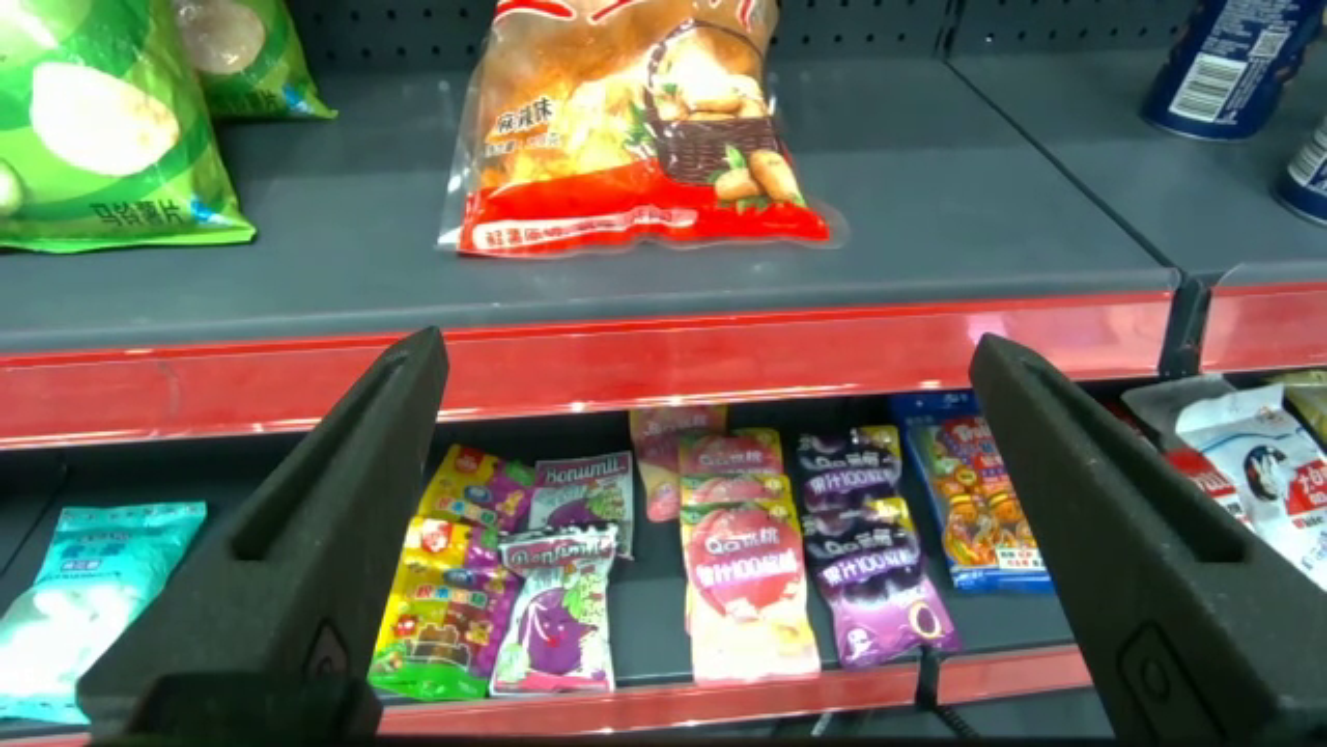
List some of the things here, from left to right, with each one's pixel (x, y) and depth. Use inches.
- blue snack bag: [100, 569], 28.1 in
- green snack bag: [106, 137], 12.2 in
- green snack bag: [247, 57], 16.2 in
- white and purple candy bag: [556, 638], 23.7 in
- red snack bag: [587, 123], 12.3 in
- white and purple candy bag: [594, 490], 28.5 in
- red snack bag: [656, 432], 30.2 in
- red snack bag: [747, 619], 24.5 in
- red snack bag: [757, 451], 29.4 in
- purple candy bag: [861, 546], 26.5 in
- blue snack bag: [987, 542], 25.8 in
- white and red bag: [1160, 405], 30.2 in
- dark blue can: [1226, 75], 15.9 in
- white and red bag: [1280, 474], 27.6 in

